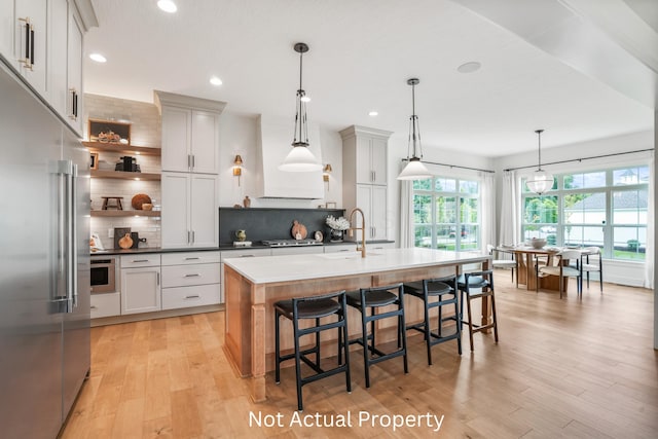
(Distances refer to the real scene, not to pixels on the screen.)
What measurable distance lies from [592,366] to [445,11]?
123 inches

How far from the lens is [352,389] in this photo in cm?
234

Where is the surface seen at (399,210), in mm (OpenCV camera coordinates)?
(1412, -185, 6418)

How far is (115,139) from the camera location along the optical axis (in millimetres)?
4176

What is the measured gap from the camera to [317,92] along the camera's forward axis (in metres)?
4.03

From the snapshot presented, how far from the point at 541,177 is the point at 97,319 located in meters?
6.94

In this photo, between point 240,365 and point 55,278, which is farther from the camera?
point 240,365

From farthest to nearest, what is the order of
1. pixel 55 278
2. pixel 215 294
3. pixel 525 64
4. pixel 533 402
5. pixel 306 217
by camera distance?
1. pixel 306 217
2. pixel 215 294
3. pixel 525 64
4. pixel 533 402
5. pixel 55 278

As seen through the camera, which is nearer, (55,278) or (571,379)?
(55,278)

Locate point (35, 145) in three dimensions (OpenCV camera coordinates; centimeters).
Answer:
(-132, -33, 144)

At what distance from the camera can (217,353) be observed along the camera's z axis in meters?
2.99

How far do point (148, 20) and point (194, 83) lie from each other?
1229mm

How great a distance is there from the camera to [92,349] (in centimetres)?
307

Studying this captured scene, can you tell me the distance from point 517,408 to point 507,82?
3369 millimetres

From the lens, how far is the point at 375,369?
2.66 meters

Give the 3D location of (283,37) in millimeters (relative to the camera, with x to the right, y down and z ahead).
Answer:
(-402, -1601, 2816)

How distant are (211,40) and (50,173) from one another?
1895 mm

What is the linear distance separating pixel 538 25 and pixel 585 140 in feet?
19.8

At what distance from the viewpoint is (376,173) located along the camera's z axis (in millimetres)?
5730

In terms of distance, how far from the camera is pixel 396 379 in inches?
98.0

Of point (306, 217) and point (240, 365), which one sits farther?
point (306, 217)

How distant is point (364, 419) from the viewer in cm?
199

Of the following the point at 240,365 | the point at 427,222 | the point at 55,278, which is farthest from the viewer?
the point at 427,222
